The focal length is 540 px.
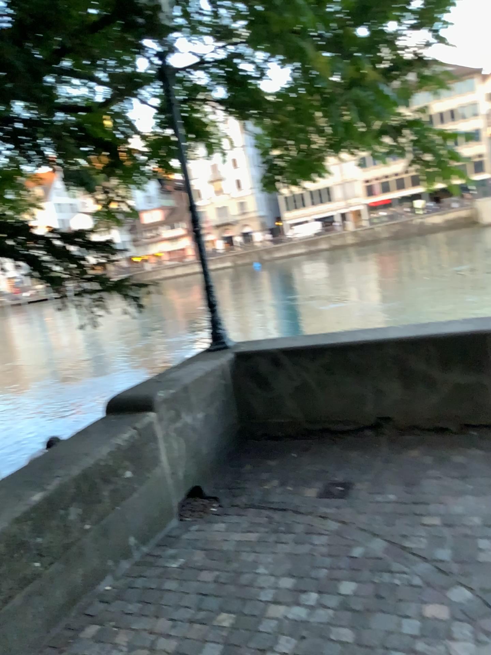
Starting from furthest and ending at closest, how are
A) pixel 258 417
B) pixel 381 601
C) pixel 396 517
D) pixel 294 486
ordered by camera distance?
pixel 258 417 → pixel 294 486 → pixel 396 517 → pixel 381 601

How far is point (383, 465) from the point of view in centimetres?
358

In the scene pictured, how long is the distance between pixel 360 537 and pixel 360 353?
5.02 ft

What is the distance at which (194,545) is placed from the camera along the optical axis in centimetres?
309

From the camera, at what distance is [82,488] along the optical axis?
2.75m

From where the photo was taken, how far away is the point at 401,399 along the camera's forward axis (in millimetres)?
3971

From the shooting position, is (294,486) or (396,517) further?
(294,486)

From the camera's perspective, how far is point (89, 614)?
2555 millimetres

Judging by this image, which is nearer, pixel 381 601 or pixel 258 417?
pixel 381 601

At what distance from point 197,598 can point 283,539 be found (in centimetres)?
61

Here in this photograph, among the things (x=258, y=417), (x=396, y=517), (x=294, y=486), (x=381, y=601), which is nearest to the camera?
(x=381, y=601)

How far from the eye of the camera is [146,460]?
3.26 metres

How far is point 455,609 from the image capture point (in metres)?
2.16

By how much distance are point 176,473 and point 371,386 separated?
156 centimetres

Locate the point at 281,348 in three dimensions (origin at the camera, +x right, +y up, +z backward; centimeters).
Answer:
(30, -22, -436)

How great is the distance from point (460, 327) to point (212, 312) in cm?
203

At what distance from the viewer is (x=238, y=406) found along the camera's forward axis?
4543mm

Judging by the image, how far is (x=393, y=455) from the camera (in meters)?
3.69

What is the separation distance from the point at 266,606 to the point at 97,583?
3.02ft

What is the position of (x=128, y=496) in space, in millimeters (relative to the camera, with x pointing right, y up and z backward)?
(-664, -1003, -3078)

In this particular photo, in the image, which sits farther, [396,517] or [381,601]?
[396,517]

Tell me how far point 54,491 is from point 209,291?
8.07 ft

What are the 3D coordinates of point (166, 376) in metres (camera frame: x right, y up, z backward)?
(-0.57, -0.40, -3.92)
